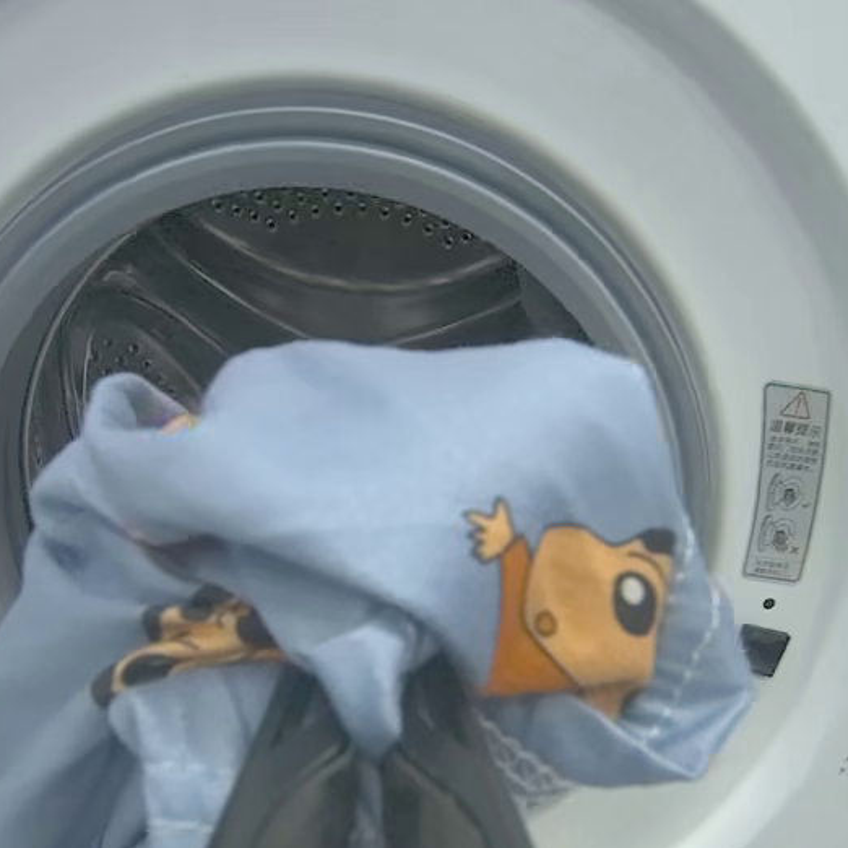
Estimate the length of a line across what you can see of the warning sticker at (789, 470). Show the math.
Physical span ≈ 8.2 cm
Endpoints: (777, 580), (799, 387)
Span in pixels = √((799 − 777)² + (580 − 387)²) = 194 px
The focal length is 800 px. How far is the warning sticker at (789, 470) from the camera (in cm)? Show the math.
Distance from the camera = focal length × physical span ÷ span in pixels = 800 × 8.2 ÷ 194 = 33.8 cm
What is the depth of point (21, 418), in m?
0.332
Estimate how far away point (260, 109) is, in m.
0.273
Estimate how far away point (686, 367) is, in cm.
30.7
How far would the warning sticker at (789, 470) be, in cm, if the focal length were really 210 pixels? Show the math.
Distance from the camera = focal length × physical span ÷ span in pixels = 210 × 8.2 ÷ 194 = 8.9 cm
